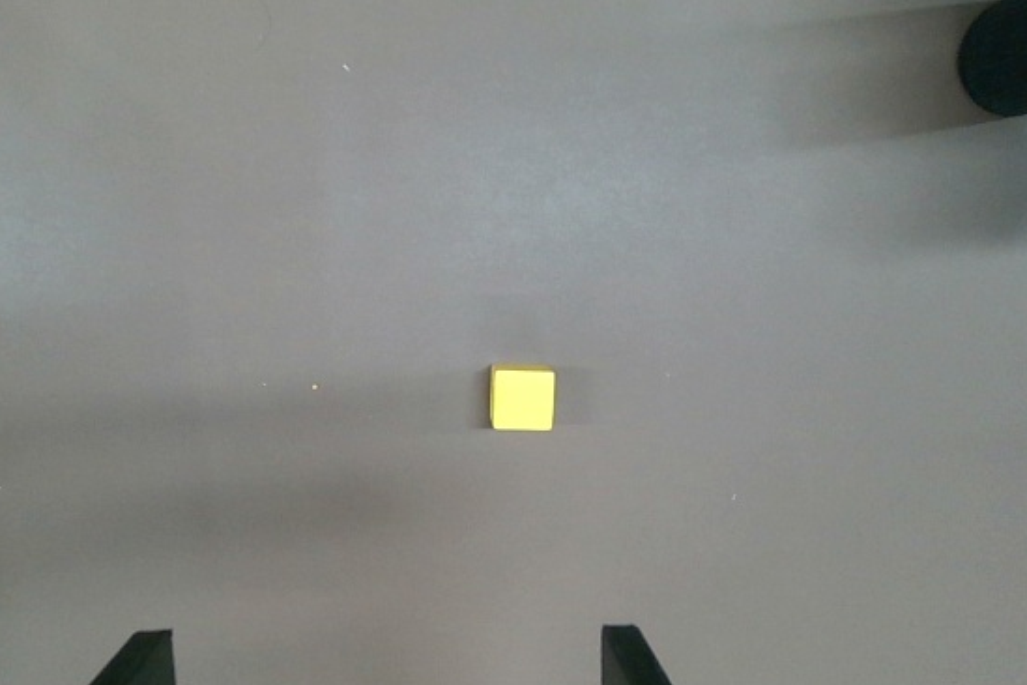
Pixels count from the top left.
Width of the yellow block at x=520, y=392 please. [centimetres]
5.3 cm.
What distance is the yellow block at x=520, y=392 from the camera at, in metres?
0.607 m.
